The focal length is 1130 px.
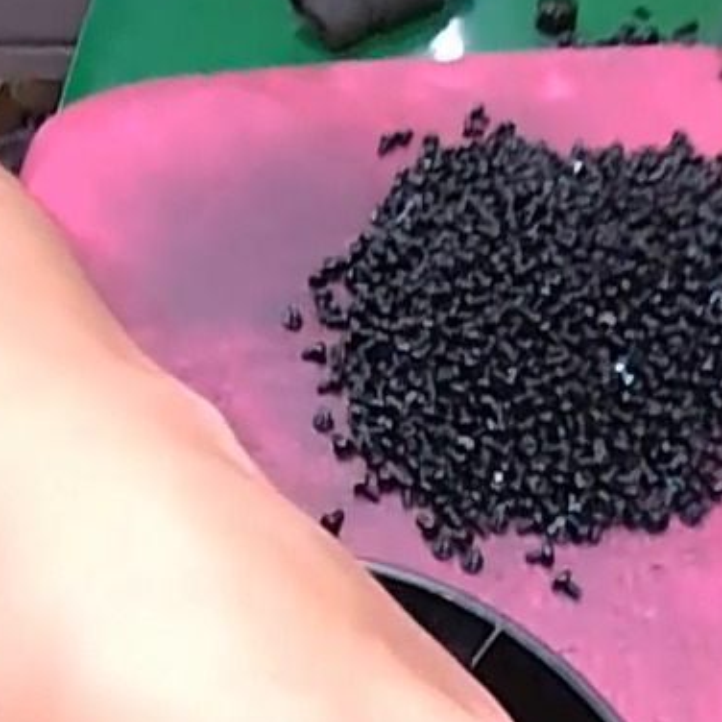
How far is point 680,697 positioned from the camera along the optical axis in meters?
0.23

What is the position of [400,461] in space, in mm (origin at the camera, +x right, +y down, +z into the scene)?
(9, 24, 266)

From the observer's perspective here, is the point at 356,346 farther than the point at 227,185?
No

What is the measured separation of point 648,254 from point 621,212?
0.01 metres

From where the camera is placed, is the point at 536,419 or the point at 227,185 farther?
the point at 227,185

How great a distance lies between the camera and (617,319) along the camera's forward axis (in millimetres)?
274

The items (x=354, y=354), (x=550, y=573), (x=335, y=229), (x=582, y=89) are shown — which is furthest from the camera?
(x=582, y=89)

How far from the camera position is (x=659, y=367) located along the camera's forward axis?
0.27 m

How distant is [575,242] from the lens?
0.930ft

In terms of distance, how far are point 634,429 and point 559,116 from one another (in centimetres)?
13.5

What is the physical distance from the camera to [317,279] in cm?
30.2

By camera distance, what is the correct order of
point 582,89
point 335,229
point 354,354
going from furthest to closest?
1. point 582,89
2. point 335,229
3. point 354,354

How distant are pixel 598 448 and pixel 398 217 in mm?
91

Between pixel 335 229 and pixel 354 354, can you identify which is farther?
pixel 335 229

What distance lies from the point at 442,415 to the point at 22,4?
1.074 feet

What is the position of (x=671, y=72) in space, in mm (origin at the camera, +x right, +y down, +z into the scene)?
(101, -94, 372)

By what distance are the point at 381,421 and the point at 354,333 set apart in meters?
0.03

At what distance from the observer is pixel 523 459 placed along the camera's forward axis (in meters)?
0.26

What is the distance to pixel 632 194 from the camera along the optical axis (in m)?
0.29

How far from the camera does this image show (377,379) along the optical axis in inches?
10.99

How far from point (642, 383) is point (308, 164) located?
0.397 feet

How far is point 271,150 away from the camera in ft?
1.10

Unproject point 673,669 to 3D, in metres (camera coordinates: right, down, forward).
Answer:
(0.065, 0.064, 0.235)
